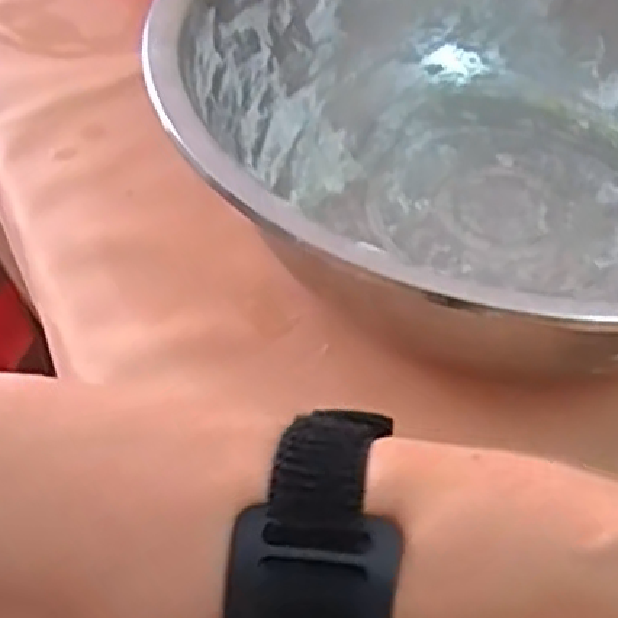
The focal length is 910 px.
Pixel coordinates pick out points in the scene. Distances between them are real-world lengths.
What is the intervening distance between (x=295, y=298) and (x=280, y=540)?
257 mm

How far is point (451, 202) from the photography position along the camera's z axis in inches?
19.40

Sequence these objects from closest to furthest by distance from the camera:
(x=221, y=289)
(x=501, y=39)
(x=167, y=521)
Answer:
(x=167, y=521) < (x=221, y=289) < (x=501, y=39)

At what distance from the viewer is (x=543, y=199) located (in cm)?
49.5

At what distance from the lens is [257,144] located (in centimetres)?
49.0

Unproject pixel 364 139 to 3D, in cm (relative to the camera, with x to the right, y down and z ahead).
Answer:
(3.3, -9.7, 53.0)

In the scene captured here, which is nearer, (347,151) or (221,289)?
(221,289)

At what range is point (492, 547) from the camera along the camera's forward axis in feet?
0.61

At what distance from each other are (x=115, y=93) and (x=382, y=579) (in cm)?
42.2

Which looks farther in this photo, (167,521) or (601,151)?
(601,151)

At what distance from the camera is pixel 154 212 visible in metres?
0.48

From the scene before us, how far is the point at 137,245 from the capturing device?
46.3 cm

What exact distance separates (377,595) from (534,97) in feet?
1.42

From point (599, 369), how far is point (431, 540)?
0.19 meters

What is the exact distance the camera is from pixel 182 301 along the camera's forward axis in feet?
1.43

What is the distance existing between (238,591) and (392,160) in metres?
0.36

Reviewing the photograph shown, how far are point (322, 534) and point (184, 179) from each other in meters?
0.32

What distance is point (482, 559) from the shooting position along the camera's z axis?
18.6 cm

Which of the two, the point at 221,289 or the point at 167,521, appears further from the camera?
the point at 221,289

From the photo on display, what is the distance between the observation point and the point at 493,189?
19.73 inches

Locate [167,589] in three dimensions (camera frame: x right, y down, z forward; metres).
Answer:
(-0.030, 0.060, 0.194)

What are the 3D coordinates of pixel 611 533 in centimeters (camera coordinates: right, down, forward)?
(6.2, 4.6, 18.2)

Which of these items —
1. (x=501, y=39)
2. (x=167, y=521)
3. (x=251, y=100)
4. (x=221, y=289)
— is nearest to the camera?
(x=167, y=521)
